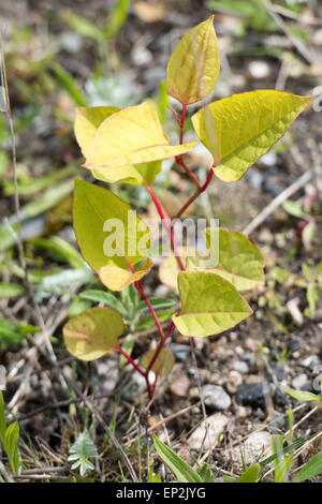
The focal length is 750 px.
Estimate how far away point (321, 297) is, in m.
0.608
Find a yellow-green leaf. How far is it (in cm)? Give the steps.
Position in the image: (245, 128)
Endpoints: (209, 150), (310, 97)
Size in pixels = sqrt((310 - 209)^2 + (150 - 97)^2) = 114 px
Actual size: about 6.8 cm
Depth = focal length * actual size / size in pixels = 750 * 6.8 / 114 = 44.7 cm
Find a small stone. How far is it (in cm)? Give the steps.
Position in the image: (208, 432)
Endpoints: (191, 448), (224, 415)
Size in pixels = sqrt((224 - 191)^2 + (448 - 415)^2) = 47 px
Actual size: about 3.4 cm
Depth = focal length * actual size / size in pixels = 750 * 3.4 / 47 = 54.3 cm
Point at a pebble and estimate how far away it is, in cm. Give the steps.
Position in the image: (252, 448)
Endpoints: (234, 461), (269, 436)
Size in pixels = sqrt((269 - 234)^2 + (461 - 436)^2) = 43 px
Actual size: about 3.0 cm
Depth = focal length * actual size / size in pixels = 750 * 3.0 / 43 = 52.3 cm
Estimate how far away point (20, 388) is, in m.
0.582
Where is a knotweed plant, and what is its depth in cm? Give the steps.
Position in the image: (134, 238)
Endpoints: (131, 364), (211, 16)
Size in pixels = sqrt((211 - 131)^2 + (364 - 16)^2) = 357 px
Actual size: about 22.3 cm
Depth = focal length * actual size / size in pixels = 750 * 22.3 / 357 = 46.8 cm
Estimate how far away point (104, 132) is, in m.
0.420
